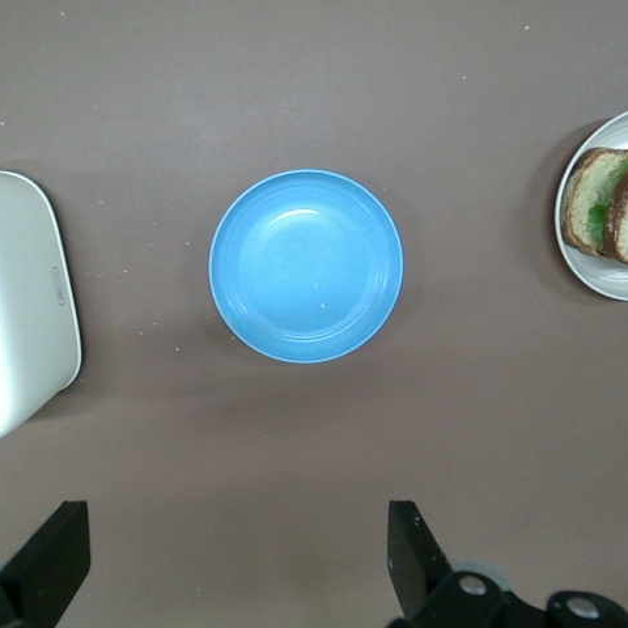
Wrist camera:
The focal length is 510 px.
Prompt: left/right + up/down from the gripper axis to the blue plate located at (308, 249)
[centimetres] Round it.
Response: Shift 5cm to the right and 10cm up.

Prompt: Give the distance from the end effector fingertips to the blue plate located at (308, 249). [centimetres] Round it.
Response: About 39cm from the blue plate located at (308, 249).

